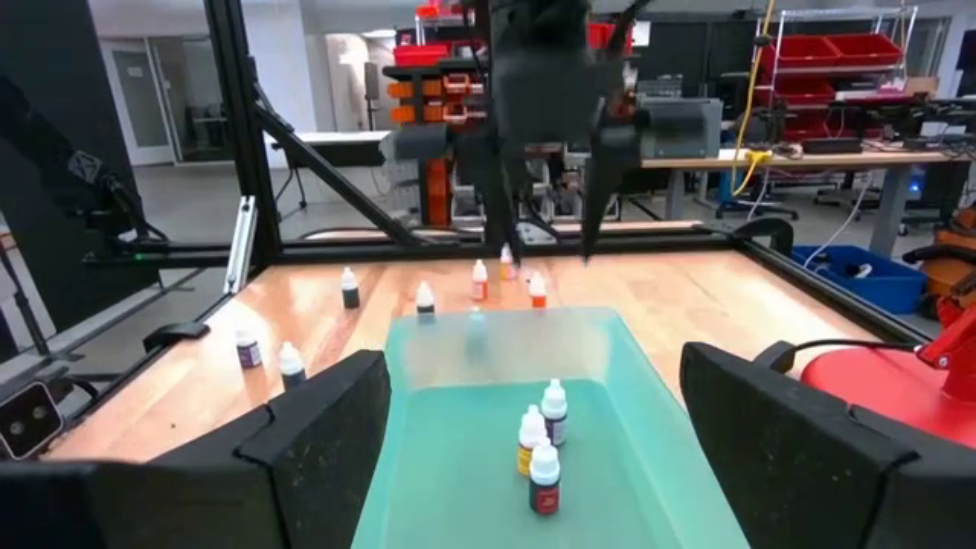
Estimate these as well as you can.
Give the along-axis distance from the fingertip plane to the bottle located at (543,467). (Unit: mm) Answer in a sentence.
Projected onto the approach axis, the distance from the fingertips to the bottle located at (543,467) comes to 132 millimeters.
Give the along-axis distance from the fingertip plane to the white cap located at (290,359). (Unit: mm) Answer in a sentence.
Projected onto the approach axis, the distance from the fingertips to the white cap located at (290,359) comes to 257 millimeters.
Give the along-axis distance from the fingertip plane to the red-based desk lamp. (Unit: mm) Answer in a sentence.
Projected onto the approach axis, the distance from the fingertips to the red-based desk lamp comes to 205 millimeters.
What planar move lines the claw up with the bottle located at (543,467), no forward motion (mm)? Answer in a sentence.
To point right at the bottle located at (543,467), I need to shift 20 millimeters right and 148 millimeters down.
How much lateral travel brings the tool tip in line with the white cap located at (290,359) (mm)? Answer in a sentence.
Laterally, the white cap located at (290,359) lies away from the gripper tips by 175 millimeters left.
